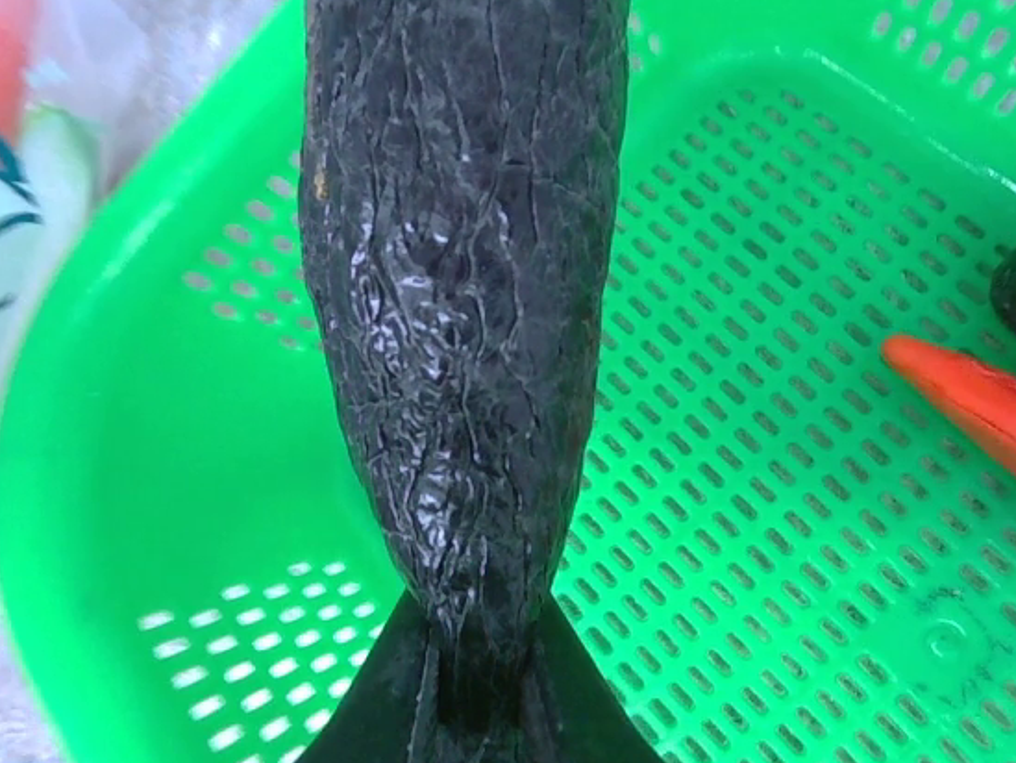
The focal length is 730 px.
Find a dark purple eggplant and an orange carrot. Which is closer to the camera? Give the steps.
Dark purple eggplant: at (465, 243), depth ~ 7.0 cm
Orange carrot: at (983, 399), depth ~ 15.9 cm
Comparison: 7.0 < 15.9
Closer to the camera: dark purple eggplant
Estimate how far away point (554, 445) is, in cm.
7.6
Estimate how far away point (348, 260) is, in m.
0.074
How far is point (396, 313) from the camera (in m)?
0.073
